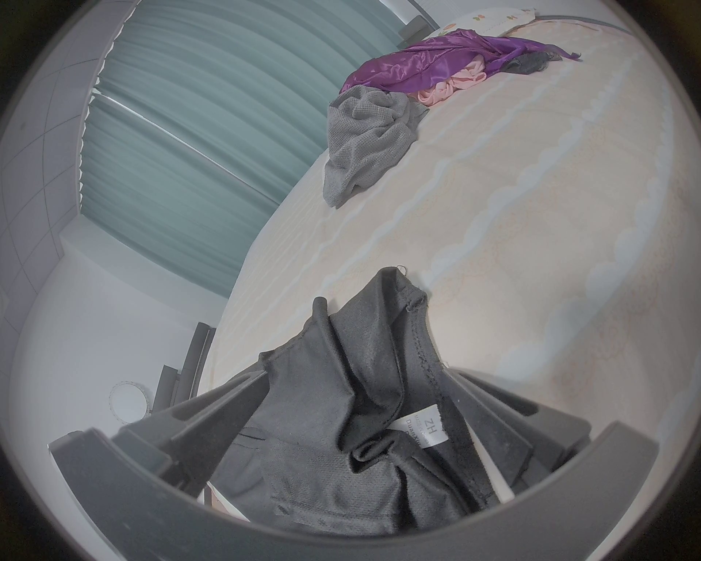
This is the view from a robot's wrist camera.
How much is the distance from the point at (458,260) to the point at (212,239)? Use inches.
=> About 86.6 inches.
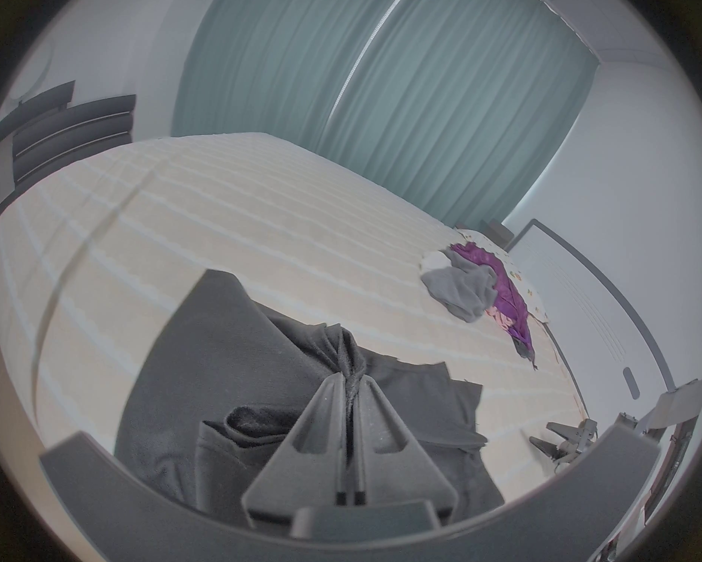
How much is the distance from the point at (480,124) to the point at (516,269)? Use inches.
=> About 42.7 inches.
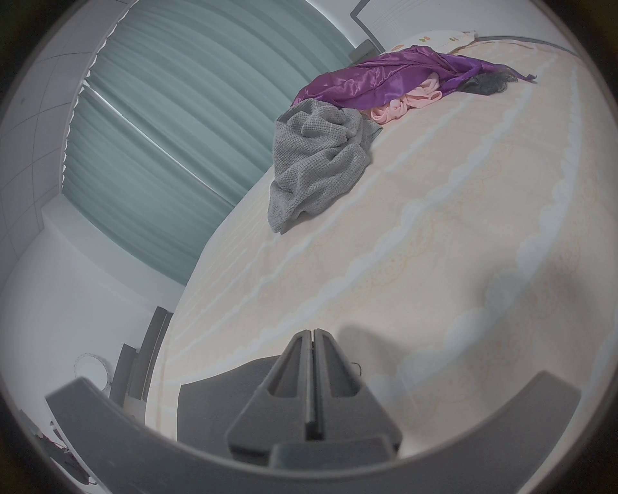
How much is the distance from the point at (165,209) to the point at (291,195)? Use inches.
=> About 75.0 inches.
